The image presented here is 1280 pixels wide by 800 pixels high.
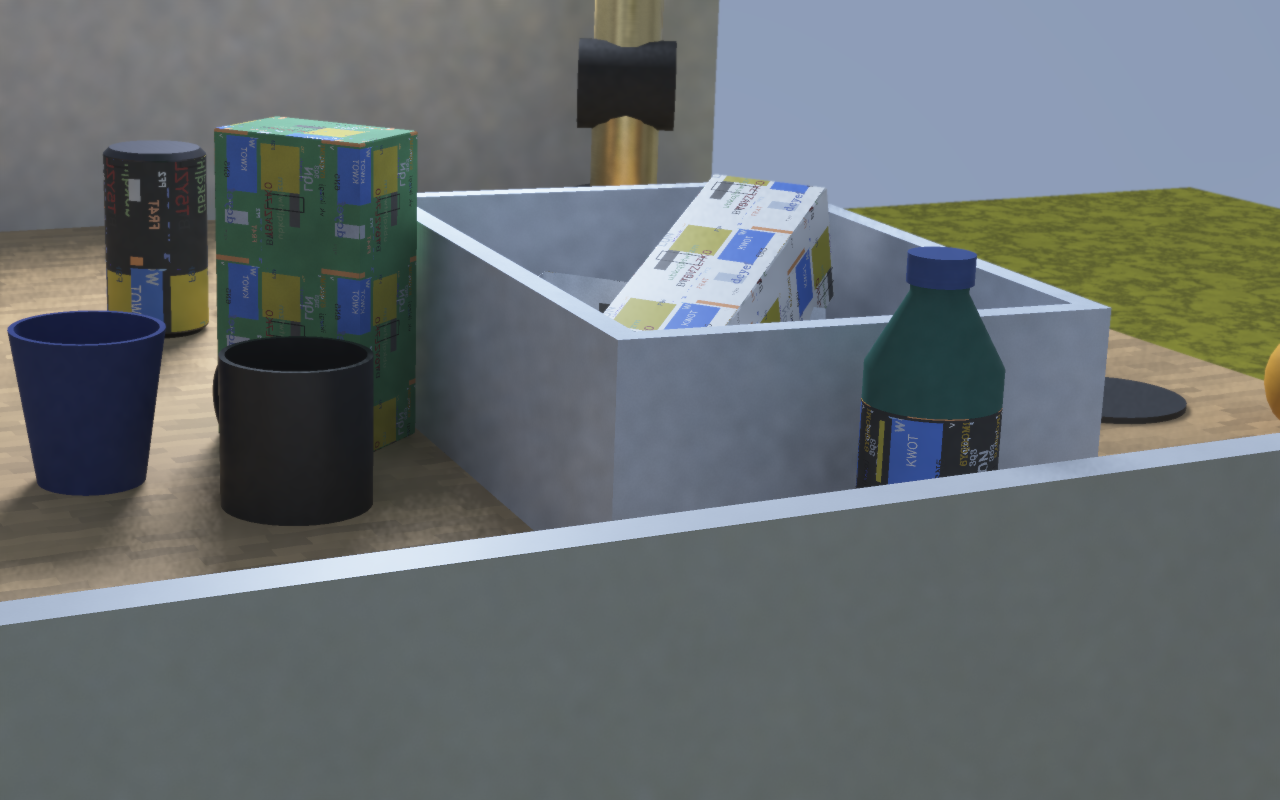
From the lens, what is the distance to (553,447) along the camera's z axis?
106.1cm

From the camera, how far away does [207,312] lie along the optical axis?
1474mm

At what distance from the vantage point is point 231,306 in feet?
3.989

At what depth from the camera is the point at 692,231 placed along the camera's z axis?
1210 mm

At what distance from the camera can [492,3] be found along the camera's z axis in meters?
1.933

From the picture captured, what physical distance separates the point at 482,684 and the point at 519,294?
37.7 centimetres

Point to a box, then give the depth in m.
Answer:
[322, 245], 1.182 m

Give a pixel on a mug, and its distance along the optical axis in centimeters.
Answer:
(295,430), 107.6 centimeters

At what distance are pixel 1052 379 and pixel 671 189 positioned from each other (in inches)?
14.58

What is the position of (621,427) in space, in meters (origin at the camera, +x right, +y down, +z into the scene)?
(-0.008, 0.012, 0.988)

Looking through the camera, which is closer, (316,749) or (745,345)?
(316,749)

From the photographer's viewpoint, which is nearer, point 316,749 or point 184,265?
point 316,749

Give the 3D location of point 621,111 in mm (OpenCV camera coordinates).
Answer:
(-15, -236, 1812)

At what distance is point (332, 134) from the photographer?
1.186m

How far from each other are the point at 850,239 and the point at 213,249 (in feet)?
2.114

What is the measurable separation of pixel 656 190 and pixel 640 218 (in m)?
0.020

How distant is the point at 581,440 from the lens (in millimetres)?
1026

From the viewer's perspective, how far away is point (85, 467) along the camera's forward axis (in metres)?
1.117

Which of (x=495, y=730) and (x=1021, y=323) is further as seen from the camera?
(x=1021, y=323)
